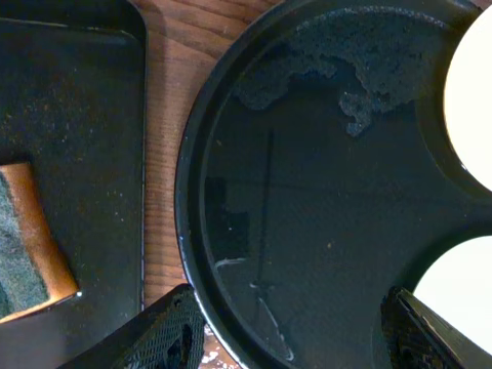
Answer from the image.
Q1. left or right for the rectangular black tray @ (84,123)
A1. left

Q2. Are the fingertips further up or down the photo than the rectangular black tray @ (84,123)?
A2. down

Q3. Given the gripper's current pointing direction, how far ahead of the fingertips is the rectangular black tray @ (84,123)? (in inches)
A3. 6.1

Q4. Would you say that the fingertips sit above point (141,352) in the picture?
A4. yes

